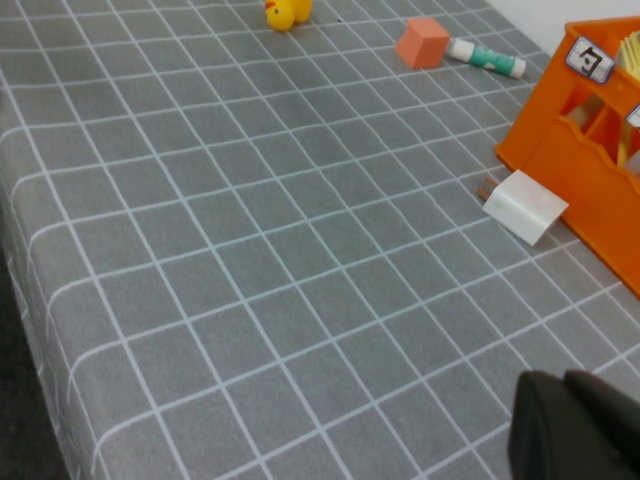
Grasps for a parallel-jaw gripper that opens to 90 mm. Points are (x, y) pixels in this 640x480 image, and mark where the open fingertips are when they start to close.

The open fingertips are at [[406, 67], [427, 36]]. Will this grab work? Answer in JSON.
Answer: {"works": true}

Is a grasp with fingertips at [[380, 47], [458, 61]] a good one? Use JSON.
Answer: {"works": true}

